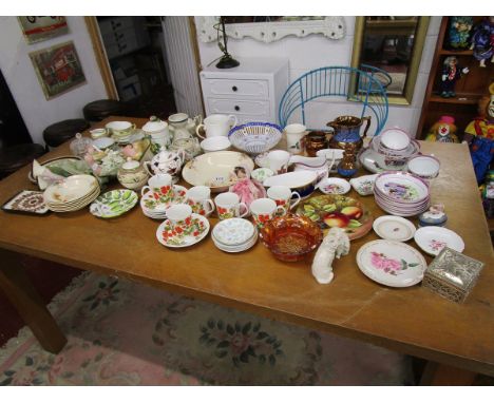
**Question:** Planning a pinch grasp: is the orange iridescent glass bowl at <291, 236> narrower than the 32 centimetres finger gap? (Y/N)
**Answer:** Y.

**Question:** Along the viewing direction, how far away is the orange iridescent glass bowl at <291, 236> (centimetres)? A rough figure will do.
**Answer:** 140 centimetres.

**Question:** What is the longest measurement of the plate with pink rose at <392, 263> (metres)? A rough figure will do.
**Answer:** 0.18 metres.

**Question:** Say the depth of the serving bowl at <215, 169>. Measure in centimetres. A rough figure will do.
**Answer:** 174 centimetres.

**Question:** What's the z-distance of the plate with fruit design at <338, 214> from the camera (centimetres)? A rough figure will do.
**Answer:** 147 centimetres.

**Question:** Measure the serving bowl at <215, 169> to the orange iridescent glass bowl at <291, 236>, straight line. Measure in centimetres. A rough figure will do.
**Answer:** 47 centimetres.

